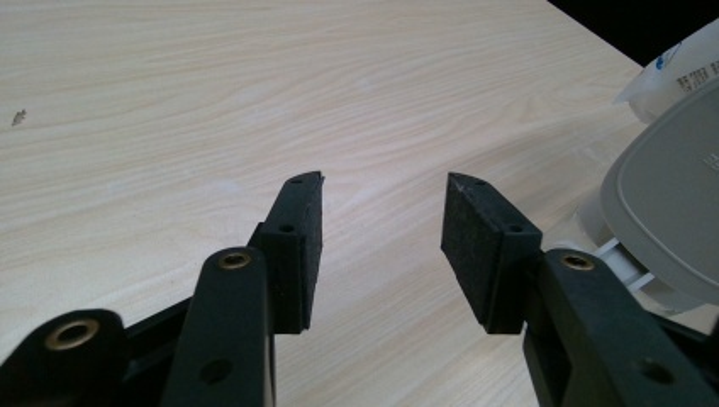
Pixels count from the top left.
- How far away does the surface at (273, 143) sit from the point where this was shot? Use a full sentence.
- The estimated depth of the surface at (273, 143) from the camera is 28.2 centimeters.
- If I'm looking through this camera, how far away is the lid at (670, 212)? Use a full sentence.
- The depth at the lid at (670, 212) is 14.5 centimeters.
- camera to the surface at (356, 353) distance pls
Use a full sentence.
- In this image, the depth of the surface at (356, 353) is roughly 20.5 centimeters.
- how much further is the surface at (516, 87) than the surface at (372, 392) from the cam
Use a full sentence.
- Measured from the camera, the surface at (516, 87) sits behind the surface at (372, 392) by 21.2 centimeters.
